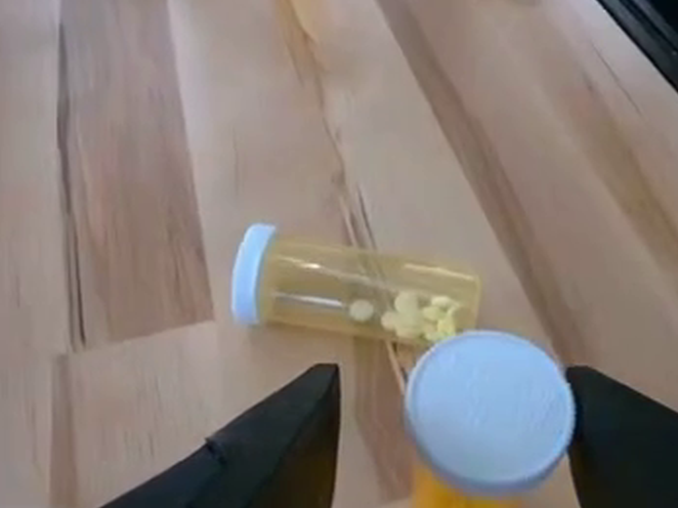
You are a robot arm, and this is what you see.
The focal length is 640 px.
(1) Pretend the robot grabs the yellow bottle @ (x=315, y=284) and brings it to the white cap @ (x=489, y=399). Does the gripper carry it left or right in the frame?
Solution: Right.
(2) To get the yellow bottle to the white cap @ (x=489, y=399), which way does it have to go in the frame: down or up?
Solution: Down.
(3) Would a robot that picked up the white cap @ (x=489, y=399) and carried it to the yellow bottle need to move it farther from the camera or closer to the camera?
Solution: Farther.
